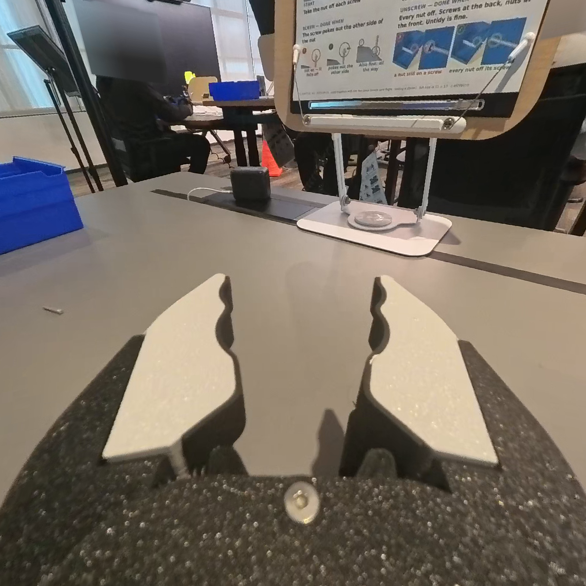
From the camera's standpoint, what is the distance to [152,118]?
7.214ft

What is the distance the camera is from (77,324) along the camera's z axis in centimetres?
31.9

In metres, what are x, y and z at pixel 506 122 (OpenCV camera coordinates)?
(0.230, -0.183, 0.313)

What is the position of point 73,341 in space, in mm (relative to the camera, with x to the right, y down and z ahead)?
(-214, 49, 297)

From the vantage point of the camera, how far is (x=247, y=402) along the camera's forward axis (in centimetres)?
22.7

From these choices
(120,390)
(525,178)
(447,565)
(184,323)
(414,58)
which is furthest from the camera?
(525,178)

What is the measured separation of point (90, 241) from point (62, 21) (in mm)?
1043

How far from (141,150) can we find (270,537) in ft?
8.752

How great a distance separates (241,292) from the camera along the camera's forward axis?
0.352 metres

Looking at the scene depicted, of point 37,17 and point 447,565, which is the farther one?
point 37,17

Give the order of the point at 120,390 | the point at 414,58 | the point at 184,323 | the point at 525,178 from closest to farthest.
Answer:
the point at 120,390 < the point at 184,323 < the point at 414,58 < the point at 525,178

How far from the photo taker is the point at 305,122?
432 mm

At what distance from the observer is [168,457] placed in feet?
0.198

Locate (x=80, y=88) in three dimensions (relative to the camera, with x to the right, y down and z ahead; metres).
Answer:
(-0.770, -0.739, 1.118)

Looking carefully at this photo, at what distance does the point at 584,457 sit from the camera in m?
0.177

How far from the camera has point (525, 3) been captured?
0.277 meters

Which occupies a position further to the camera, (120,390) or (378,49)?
(378,49)

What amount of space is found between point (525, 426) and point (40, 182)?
634 millimetres

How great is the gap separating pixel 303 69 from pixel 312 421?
1.485ft

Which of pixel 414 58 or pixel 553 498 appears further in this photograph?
pixel 414 58

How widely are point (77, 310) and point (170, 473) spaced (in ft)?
1.159

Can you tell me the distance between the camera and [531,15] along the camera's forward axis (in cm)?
27.7

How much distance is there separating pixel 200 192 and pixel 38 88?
512.0 centimetres
